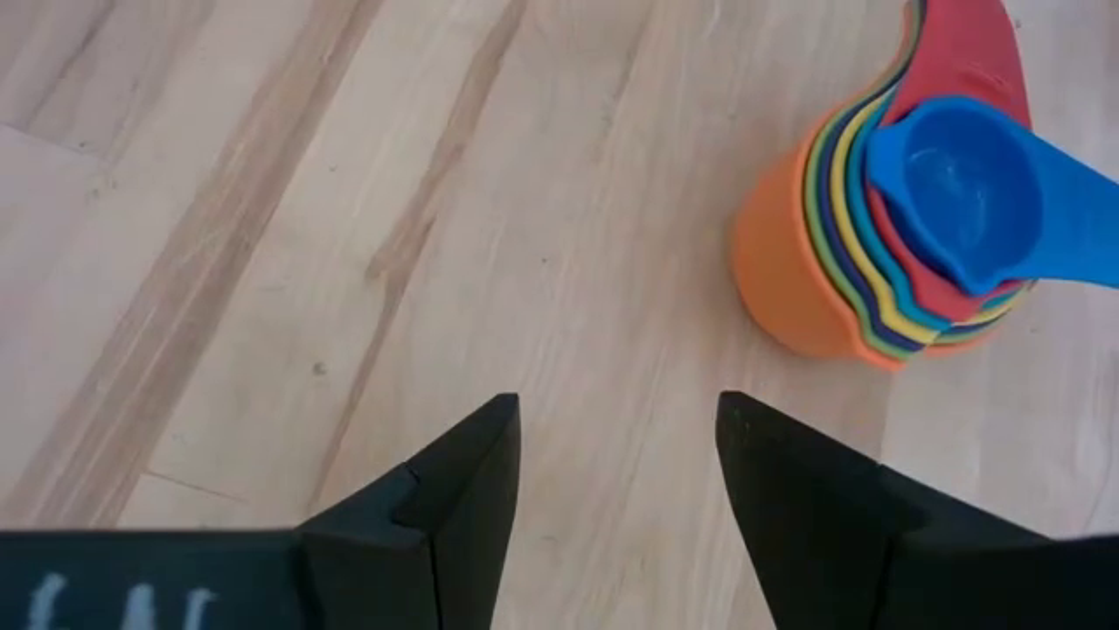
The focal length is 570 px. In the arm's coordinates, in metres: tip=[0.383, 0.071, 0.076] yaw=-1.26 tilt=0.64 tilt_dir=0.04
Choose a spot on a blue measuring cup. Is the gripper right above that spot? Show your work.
Blue measuring cup: at (1004, 210)
Going straight down, the gripper lands at: (545, 435)
Offset right in the picture ~ 0.114 m
Offset up in the picture ~ 0.059 m
Picture right, in the arm's axes = (cos(yaw), sin(yaw)) = (cos(-1.26), sin(-1.26)) = (0.306, -0.952)
Picture up, in the arm's axes = (-sin(yaw), cos(yaw)) = (0.952, 0.306)
Move = offset right * picture right + offset up * picture up = 0.114 * (0.306, -0.952) + 0.059 * (0.952, 0.306) = (0.091, -0.090) m
Target = tip + move = (0.383, 0.071) + (0.091, -0.090) = (0.474, -0.019) m
Length of the move = sqrt(0.091**2 + (-0.090)**2) = 0.128 m
Lined up (within 0.02 m)? 0.128 >= 0.02, so no
